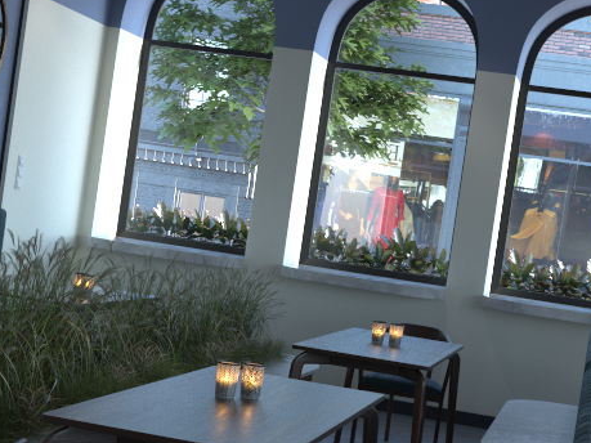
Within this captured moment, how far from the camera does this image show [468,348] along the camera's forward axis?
8.57 meters

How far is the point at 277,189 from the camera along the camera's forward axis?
9.00 metres

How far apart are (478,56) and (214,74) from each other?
91.4 inches

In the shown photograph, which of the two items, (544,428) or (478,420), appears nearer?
(544,428)

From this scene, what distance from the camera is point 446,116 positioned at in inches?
361

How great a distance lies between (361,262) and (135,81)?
2454 millimetres

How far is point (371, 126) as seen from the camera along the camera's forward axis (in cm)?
933

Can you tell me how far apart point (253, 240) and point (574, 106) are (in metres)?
2.75

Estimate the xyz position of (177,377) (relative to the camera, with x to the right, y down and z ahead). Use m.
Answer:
(-0.42, 0.56, 4.14)

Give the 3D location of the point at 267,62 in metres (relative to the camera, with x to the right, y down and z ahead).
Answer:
(-0.23, -1.32, 9.58)

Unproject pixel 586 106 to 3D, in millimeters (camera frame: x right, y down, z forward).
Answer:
(2295, -912, 8882)

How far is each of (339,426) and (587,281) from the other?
5620 millimetres

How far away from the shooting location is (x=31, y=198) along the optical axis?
8.61 m

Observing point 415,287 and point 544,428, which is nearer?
point 544,428

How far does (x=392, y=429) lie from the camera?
26.1 feet

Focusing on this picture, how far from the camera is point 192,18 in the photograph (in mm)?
9762

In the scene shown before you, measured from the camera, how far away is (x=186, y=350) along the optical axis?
6663 millimetres

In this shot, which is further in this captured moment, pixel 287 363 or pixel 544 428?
pixel 287 363

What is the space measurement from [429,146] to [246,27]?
184 centimetres

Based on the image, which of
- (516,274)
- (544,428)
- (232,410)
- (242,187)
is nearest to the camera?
(232,410)

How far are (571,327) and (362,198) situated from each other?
2.04 m

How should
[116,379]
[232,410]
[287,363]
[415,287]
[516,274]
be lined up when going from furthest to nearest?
1. [516,274]
2. [415,287]
3. [287,363]
4. [116,379]
5. [232,410]

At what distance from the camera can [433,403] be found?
862 cm
